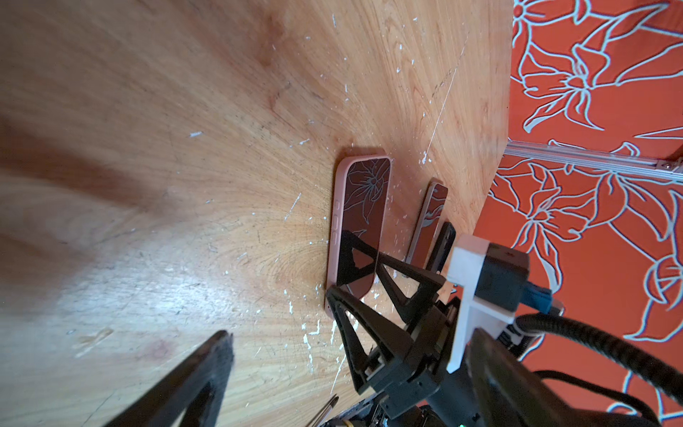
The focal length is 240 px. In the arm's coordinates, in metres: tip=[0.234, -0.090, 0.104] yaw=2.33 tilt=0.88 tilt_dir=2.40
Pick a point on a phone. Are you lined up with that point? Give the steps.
Phone: at (364, 172)
Spot straight below the gripper: (234, 254)
Gap right in the picture ≈ 0.118 m
Gap up in the picture ≈ 0.024 m
Picture right, in the arm's axes = (cos(yaw), sin(yaw)) = (cos(2.33), sin(2.33)) = (-0.688, 0.725)
Picture up, in the arm's axes = (-sin(yaw), cos(yaw)) = (-0.725, -0.688)
Move = gap right × picture right + gap up × picture up = 0.118 × (-0.688, 0.725) + 0.024 × (-0.725, -0.688) = (-0.099, 0.069) m
New position = tip + move = (0.234, -0.090) + (-0.099, 0.069) = (0.135, -0.021) m
Length of the move = √((-0.099)² + 0.069²) = 0.121 m
Lined up (within 0.02 m)? 0.121 ≥ 0.02, so no
